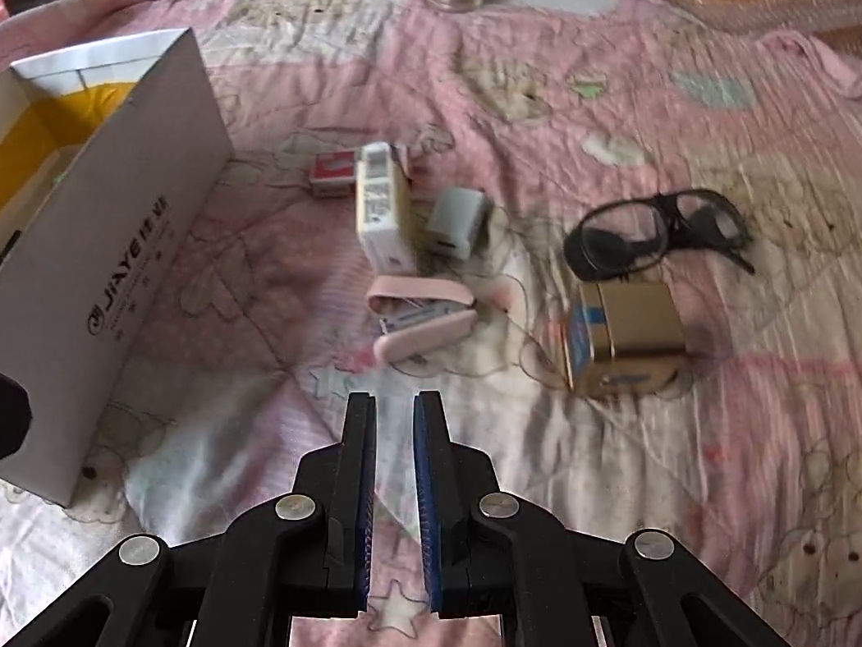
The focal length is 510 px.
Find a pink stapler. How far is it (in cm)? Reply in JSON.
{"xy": [423, 315], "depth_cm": 27.3}
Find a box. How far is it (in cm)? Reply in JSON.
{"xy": [48, 208], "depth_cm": 21.1}
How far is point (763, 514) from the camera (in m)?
0.191
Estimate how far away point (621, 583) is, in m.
0.061
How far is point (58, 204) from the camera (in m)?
0.218
